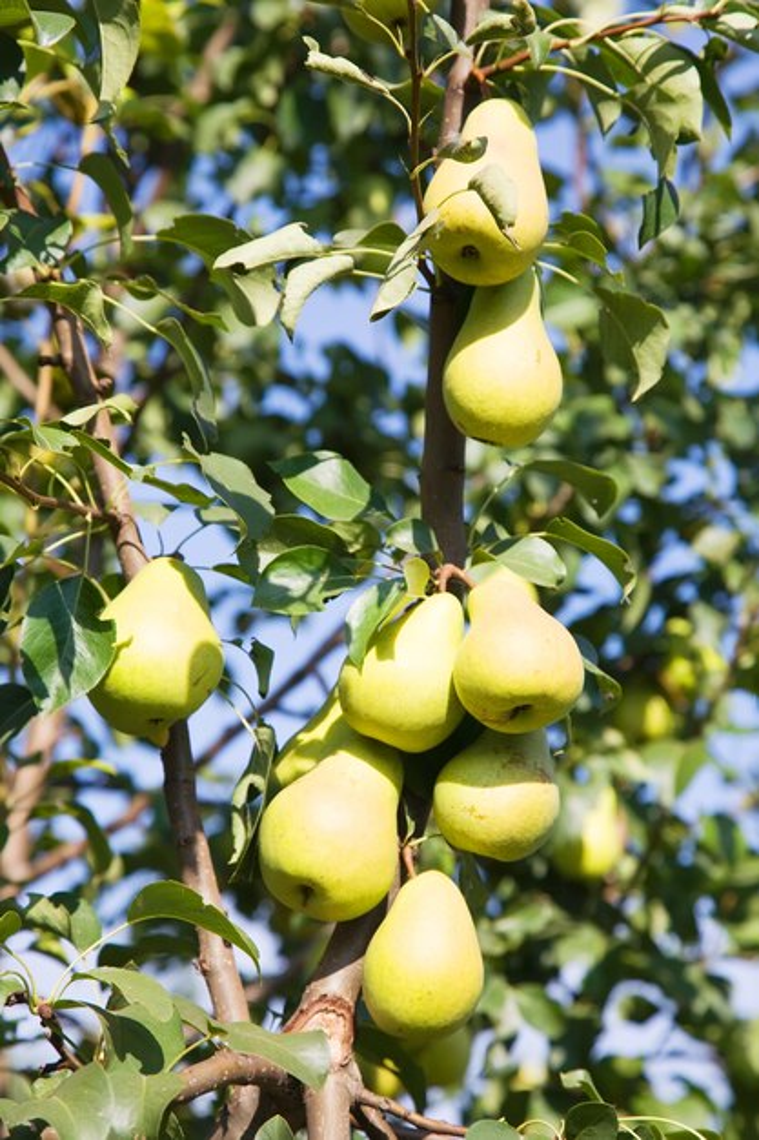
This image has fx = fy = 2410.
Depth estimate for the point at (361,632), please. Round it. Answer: around 1.26 m
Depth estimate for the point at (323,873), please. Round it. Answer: around 1.24 m
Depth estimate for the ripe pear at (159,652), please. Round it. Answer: around 1.28 m
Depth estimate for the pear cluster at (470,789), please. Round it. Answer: around 1.26 m
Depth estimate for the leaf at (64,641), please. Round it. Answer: around 1.27 m
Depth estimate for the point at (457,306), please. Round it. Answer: around 1.35 m
